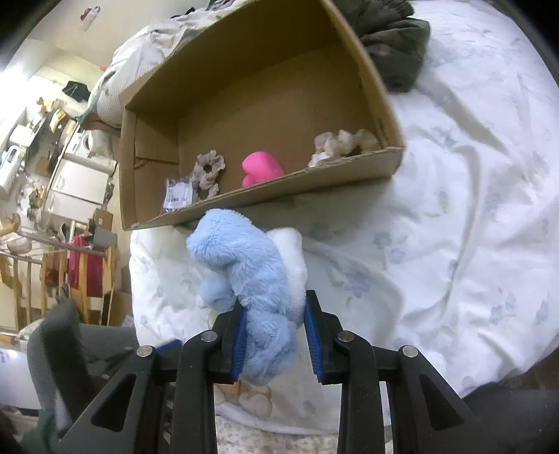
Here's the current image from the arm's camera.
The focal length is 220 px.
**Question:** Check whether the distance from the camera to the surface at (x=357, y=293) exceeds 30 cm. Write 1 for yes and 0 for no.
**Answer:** 0

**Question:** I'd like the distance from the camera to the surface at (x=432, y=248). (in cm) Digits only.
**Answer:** 14.0

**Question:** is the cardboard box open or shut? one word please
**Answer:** open

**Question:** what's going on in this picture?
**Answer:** a black gripper is holding a fluffy light blue and white item over a floral white cloth, next to an open cardboard box with a few small things in it.

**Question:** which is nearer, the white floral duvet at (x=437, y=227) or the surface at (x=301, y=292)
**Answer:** surface at (x=301, y=292)

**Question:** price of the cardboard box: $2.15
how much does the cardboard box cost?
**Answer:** the cardboard box costs $2.15.

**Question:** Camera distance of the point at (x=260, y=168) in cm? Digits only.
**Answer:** 18.0

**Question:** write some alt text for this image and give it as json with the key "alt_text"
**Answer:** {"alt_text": "a black gripper holding a fluffy blue and white item beside a cardboard box on white floral fabric"}

